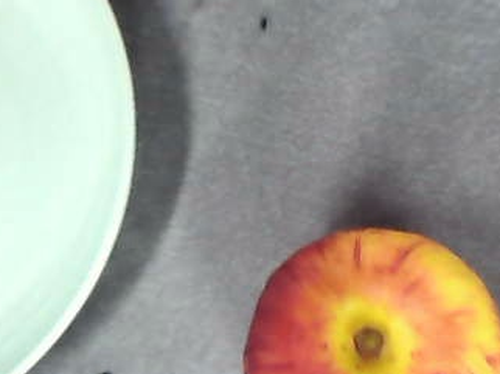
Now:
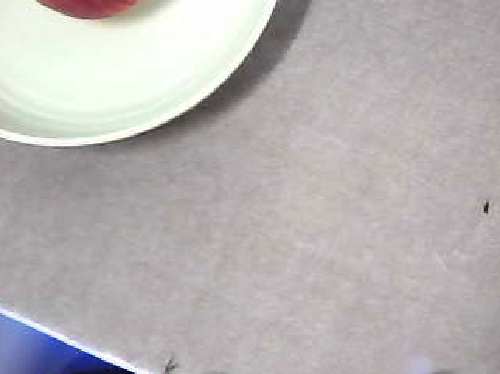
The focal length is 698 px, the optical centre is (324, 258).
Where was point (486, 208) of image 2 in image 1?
out of view
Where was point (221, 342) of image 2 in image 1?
out of view
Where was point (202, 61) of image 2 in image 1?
[34, 279]
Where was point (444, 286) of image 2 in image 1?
out of view
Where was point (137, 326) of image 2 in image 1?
out of view
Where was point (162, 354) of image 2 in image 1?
out of view
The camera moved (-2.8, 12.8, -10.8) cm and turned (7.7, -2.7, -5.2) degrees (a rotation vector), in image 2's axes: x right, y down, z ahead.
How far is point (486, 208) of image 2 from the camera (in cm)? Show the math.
Match in image 1: out of view, so can't triangulate
Depth ≈ 32.8 cm
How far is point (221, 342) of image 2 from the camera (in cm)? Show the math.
Match in image 1: out of view, so can't triangulate
Depth ≈ 32.2 cm
